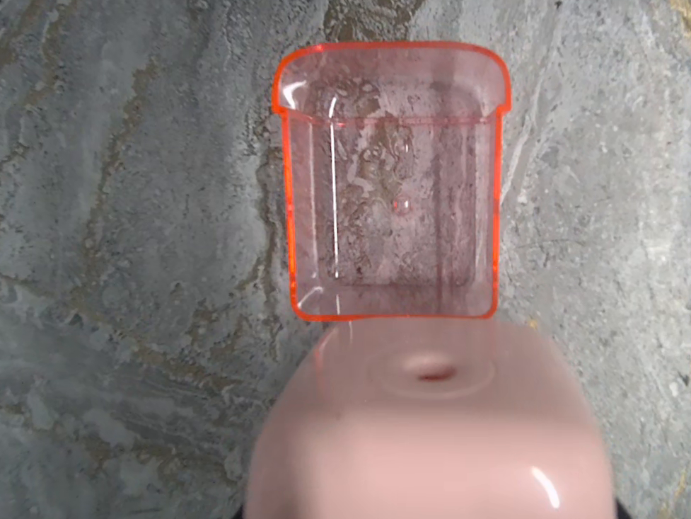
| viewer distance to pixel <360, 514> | 6.7cm |
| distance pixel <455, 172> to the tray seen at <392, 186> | 1.9cm |
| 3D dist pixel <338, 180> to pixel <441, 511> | 9.6cm |
